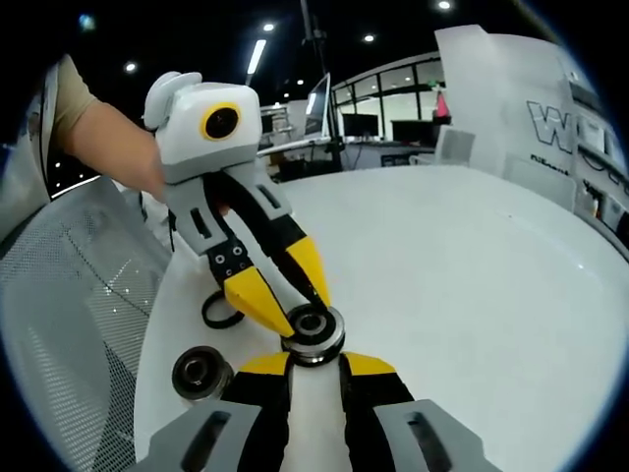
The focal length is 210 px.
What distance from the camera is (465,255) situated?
20.1 centimetres

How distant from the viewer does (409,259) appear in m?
0.209

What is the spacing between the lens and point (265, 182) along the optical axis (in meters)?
0.153

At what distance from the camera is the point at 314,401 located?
98mm

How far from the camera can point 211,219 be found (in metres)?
0.119

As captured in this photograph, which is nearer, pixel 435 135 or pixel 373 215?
pixel 373 215

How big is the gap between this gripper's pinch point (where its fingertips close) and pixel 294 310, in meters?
0.031

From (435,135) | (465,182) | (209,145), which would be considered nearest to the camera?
(209,145)

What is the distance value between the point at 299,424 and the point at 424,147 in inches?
93.11

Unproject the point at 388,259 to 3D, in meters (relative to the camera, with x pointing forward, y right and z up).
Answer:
(0.213, 0.076, -0.010)

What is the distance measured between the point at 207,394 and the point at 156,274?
0.790 ft

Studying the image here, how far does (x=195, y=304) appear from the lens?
0.177m

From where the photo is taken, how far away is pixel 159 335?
14.0 cm

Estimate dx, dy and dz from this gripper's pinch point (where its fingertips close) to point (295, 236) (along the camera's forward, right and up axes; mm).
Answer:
(12, -18, 71)

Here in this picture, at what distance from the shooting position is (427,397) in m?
0.087

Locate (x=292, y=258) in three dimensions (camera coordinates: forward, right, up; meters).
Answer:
(0.131, -0.016, -0.005)

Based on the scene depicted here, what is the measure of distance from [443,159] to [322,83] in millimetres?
1169

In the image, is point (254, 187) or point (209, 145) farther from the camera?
point (254, 187)

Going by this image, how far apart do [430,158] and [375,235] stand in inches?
68.10

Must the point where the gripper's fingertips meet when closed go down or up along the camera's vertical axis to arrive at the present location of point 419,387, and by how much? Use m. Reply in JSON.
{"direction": "down", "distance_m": 0.022}

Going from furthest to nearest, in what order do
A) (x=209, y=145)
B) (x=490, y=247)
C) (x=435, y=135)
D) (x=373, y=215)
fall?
(x=435, y=135)
(x=373, y=215)
(x=490, y=247)
(x=209, y=145)

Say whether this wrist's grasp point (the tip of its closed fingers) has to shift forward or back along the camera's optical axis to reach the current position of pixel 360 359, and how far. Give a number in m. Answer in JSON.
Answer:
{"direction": "back", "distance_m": 0.037}

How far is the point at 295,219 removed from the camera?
325mm

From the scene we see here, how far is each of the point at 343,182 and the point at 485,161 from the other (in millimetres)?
1977

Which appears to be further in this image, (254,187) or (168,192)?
(254,187)

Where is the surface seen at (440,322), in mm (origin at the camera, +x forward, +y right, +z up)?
(134, 96, -56)

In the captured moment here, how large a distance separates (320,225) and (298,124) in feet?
14.862
